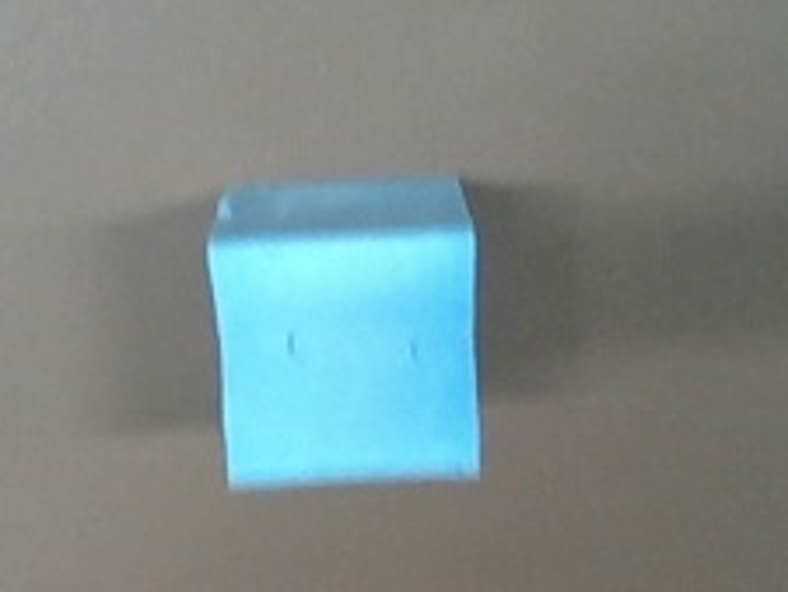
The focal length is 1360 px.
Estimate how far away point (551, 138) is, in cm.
34.9
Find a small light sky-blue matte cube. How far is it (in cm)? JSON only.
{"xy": [344, 278], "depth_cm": 30.4}
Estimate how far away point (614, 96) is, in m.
0.345
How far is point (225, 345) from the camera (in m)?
0.311
